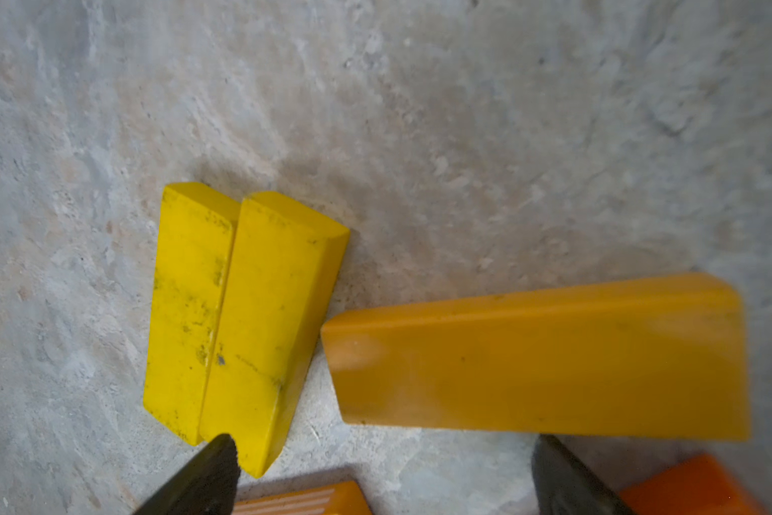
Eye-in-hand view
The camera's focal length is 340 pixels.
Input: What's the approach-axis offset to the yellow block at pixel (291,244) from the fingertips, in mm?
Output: Around 23 mm forward.
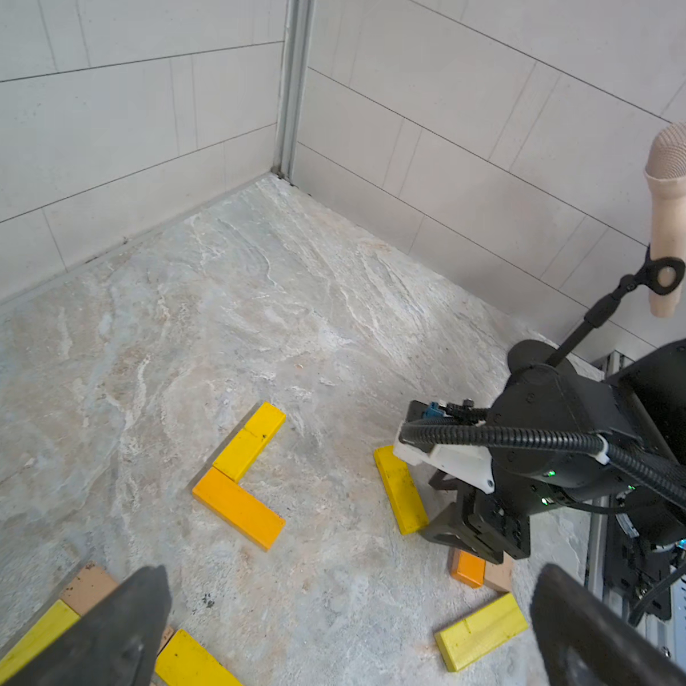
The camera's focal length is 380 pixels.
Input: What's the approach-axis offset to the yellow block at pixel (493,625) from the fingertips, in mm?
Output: Around 152 mm forward.
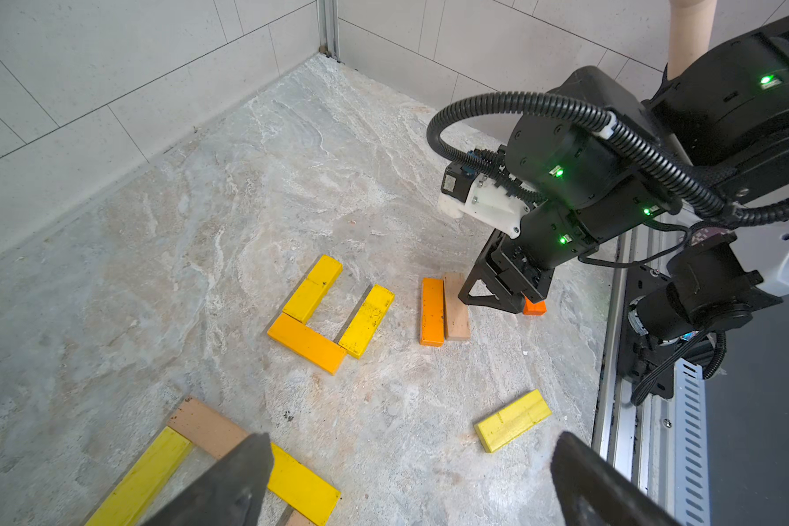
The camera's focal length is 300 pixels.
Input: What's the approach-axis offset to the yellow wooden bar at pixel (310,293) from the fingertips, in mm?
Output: Around 257 mm forward.
